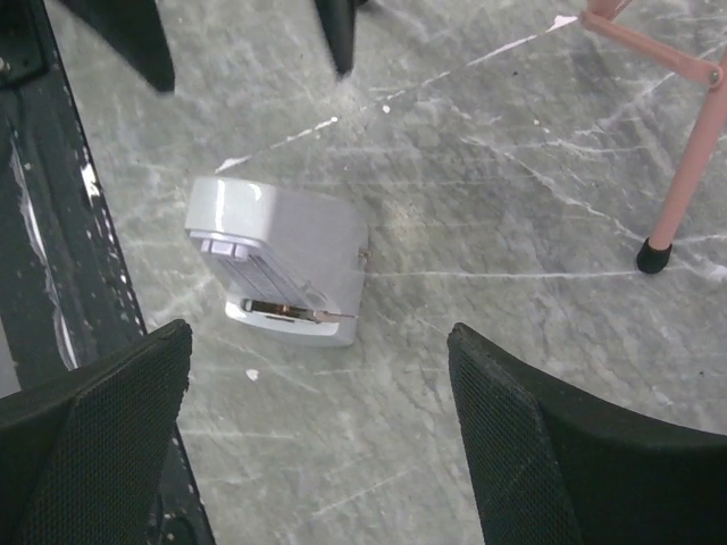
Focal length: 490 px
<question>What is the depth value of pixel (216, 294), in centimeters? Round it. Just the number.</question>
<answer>40</answer>
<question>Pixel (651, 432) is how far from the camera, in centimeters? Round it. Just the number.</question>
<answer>7</answer>
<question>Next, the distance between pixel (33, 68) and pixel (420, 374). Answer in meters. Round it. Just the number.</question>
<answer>0.44</answer>
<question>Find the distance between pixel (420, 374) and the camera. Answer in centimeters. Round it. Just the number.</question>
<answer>38</answer>
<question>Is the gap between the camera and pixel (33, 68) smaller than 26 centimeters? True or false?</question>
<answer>False.</answer>
